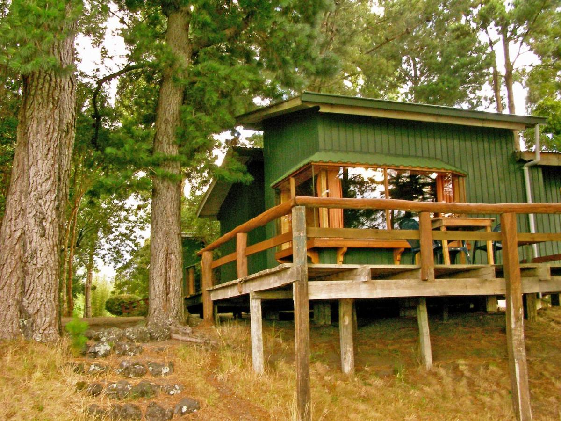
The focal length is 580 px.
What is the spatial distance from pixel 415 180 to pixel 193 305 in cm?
620

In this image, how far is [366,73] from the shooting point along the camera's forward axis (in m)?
25.4

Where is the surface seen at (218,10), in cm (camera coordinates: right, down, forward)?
(-137, -442, 1284)

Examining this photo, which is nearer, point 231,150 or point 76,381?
point 76,381

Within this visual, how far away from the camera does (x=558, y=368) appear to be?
900cm

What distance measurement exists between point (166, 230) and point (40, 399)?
472 cm

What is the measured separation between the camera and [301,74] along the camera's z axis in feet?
54.6

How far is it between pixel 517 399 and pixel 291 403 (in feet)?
9.50

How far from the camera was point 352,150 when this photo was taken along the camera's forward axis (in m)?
10.8

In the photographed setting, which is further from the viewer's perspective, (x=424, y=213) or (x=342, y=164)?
(x=342, y=164)

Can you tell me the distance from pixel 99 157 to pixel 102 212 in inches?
390

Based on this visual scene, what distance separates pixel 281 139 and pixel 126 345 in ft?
17.8

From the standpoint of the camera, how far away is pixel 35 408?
6.25 metres

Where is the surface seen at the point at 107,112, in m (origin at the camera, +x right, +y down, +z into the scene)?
(-4.02, -2.28, 13.47)

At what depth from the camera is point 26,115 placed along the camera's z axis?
348 inches

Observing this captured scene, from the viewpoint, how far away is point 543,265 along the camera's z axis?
7898mm

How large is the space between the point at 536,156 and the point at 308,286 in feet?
23.7

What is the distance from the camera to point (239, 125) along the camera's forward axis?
12.8 m

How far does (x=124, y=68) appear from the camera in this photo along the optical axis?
42.2 feet

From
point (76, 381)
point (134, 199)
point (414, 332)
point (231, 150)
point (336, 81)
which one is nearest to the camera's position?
point (76, 381)

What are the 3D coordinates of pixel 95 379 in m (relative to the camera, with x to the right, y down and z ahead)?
(-2.27, 2.08, 7.14)

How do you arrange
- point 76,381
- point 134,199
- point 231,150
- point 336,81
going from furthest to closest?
1. point 336,81
2. point 134,199
3. point 231,150
4. point 76,381

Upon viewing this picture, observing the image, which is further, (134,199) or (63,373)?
(134,199)
